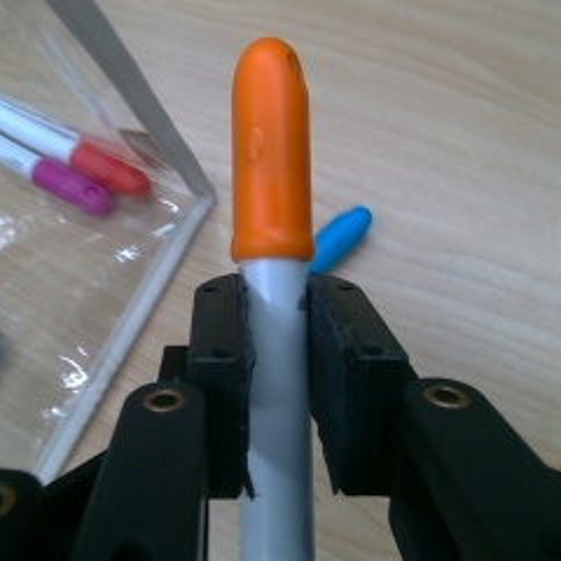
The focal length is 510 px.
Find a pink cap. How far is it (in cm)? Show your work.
Location: (61, 181)
Endpoints: (33, 167), (110, 207)
Size in pixels = √((110 − 33)² + (207 − 167)²) = 87 px
Real size ≈ 4.7 cm
Distance = focal length × real size / size in pixels = 510 × 4.7 / 87 = 27.6 cm
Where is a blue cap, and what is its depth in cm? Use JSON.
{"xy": [340, 237], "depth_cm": 23.1}
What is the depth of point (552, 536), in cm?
4.7
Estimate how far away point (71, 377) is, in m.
0.24
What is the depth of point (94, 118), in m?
0.29
